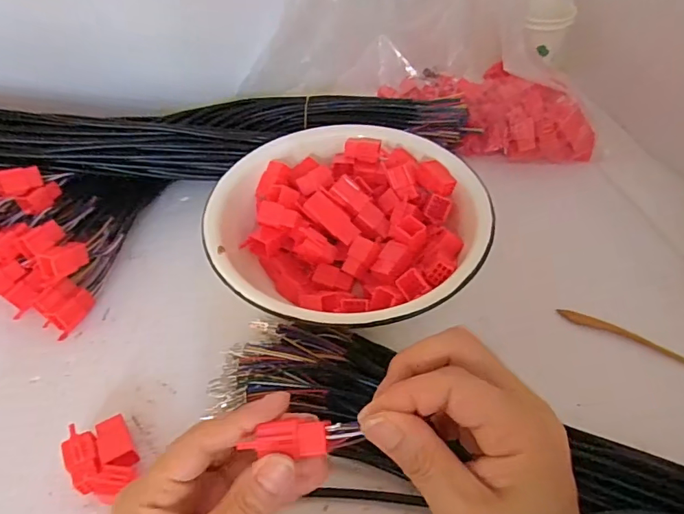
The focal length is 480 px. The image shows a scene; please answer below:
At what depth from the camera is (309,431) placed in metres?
0.21

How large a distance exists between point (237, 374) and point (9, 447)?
6.35 inches

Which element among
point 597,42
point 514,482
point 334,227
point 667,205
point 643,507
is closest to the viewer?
point 514,482

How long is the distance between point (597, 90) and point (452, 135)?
0.30 meters

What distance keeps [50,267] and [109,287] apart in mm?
54

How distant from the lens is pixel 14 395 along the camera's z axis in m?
0.34

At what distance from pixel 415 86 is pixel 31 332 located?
44.1 centimetres

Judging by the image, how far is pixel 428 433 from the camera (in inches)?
7.62

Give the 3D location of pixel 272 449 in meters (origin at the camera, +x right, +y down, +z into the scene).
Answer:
(-0.030, 0.082, 0.206)

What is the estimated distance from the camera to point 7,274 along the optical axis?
0.37 meters

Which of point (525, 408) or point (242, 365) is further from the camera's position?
point (242, 365)

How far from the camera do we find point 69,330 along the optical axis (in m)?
0.37

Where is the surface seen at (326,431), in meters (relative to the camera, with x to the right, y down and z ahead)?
(-0.007, 0.075, 0.207)

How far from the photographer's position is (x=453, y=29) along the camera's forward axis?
478 mm

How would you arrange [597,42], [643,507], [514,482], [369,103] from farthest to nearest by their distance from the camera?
[597,42]
[369,103]
[643,507]
[514,482]

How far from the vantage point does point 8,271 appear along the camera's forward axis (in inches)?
14.73

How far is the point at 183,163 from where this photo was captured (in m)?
0.48

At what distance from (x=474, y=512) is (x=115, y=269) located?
0.35 m

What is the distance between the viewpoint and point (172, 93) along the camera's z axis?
62.6 cm

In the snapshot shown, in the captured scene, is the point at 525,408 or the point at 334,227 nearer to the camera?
the point at 525,408

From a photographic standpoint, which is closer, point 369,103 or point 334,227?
point 334,227

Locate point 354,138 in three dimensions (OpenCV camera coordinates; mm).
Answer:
(11, -105, 427)

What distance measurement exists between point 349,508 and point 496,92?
44.8 centimetres
